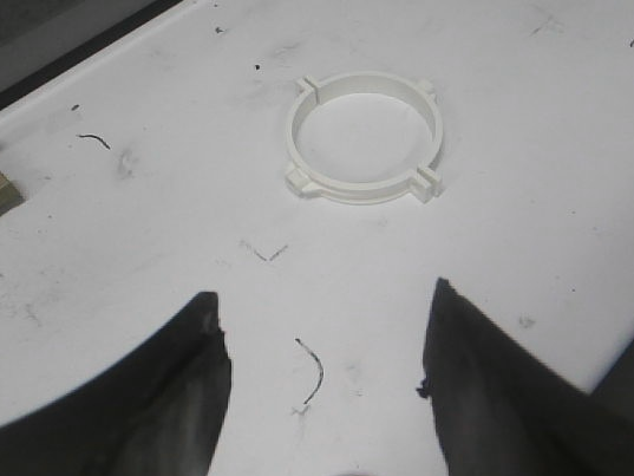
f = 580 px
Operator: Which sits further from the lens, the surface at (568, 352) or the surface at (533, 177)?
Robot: the surface at (533, 177)
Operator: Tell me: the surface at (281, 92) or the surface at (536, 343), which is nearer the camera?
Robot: the surface at (536, 343)
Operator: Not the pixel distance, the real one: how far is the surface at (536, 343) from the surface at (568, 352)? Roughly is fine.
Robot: about 19 millimetres
